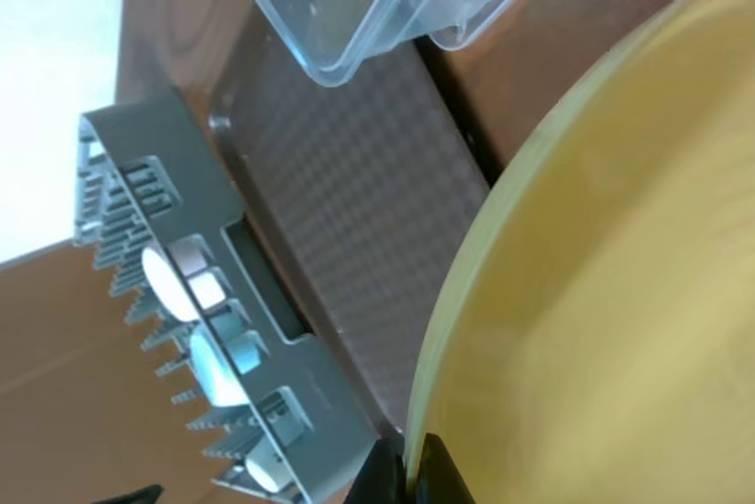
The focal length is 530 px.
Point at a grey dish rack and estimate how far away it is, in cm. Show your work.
Pixel: (157, 194)
Endpoints: (94, 112), (322, 499)
Apparent span = √((322 − 94)² + (499 − 112)²) = 449 px
Actual span ≈ 46.7 cm
Depth = focal length × actual span / apparent span = 530 × 46.7 / 449 = 55.1 cm
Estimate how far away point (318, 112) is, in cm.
41.0
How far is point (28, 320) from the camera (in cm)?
100.4
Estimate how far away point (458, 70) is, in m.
0.302
